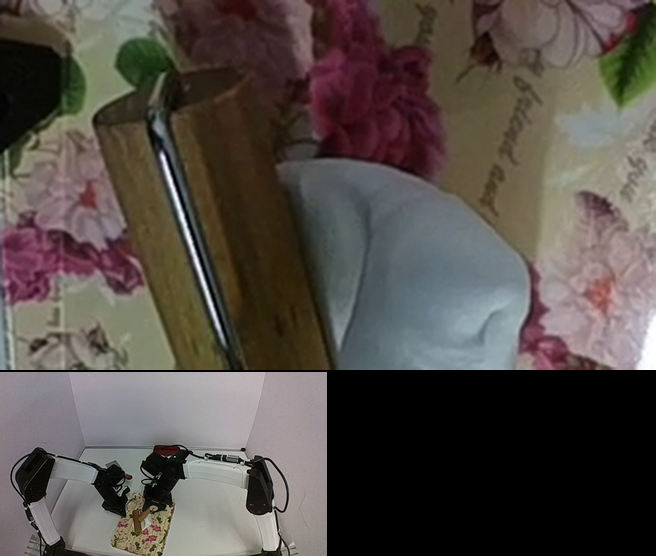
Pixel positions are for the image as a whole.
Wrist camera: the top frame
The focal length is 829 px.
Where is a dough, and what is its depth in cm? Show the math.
Location: (406, 332)
Endpoints: (334, 346), (530, 291)
Size in the image = √((530 - 334)² + (346 - 291)²) = 204 px
Physical size ≈ 3.6 cm
Distance = focal length · physical size / size in the image = 829 · 3.6 / 204 = 14.6 cm
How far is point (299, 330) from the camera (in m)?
0.14
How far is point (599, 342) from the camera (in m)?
0.15
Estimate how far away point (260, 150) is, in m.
0.14
